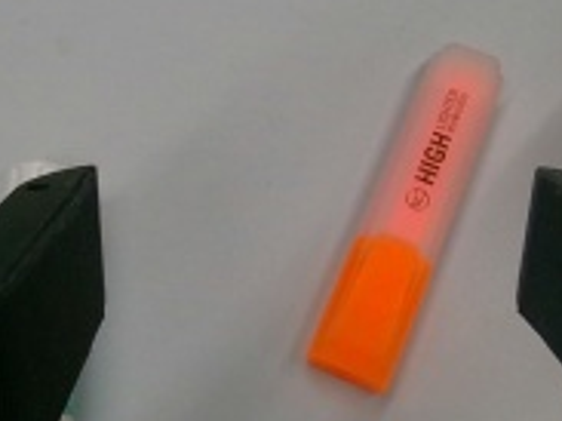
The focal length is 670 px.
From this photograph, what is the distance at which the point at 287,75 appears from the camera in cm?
23.5

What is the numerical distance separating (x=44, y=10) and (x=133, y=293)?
11.7 cm

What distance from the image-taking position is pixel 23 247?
0.267ft

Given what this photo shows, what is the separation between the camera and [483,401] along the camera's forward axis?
18.9 centimetres

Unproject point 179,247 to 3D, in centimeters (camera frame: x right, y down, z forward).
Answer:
(-3.1, 1.1, 20.6)

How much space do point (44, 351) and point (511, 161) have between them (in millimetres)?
179

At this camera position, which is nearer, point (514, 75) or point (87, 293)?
point (87, 293)

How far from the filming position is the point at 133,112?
227 millimetres

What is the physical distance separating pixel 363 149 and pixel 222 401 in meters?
0.093

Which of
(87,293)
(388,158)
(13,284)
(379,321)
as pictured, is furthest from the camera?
(388,158)

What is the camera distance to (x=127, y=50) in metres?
0.237

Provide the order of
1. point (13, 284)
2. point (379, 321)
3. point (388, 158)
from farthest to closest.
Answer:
point (388, 158)
point (379, 321)
point (13, 284)

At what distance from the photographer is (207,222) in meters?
0.210

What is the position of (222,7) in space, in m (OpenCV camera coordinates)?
(-0.022, -0.076, 0.248)

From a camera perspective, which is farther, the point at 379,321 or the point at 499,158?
the point at 499,158

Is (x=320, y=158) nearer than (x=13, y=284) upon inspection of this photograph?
No

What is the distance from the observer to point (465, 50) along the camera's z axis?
0.225m

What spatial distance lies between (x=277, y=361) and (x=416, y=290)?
4.4 centimetres

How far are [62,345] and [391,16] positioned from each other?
19.6 centimetres

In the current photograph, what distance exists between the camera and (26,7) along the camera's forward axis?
0.802ft

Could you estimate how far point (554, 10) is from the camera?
0.253m

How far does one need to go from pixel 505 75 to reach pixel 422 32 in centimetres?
3.4

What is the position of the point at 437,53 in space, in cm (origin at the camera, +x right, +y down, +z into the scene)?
(5.3, -5.3, 22.8)
